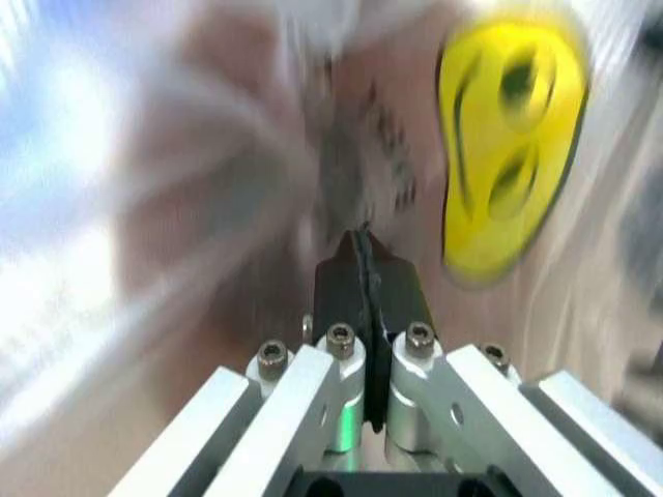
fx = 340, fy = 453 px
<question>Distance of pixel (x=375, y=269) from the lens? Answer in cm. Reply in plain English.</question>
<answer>The camera is separated from pixel (x=375, y=269) by 11.9 centimetres.</answer>
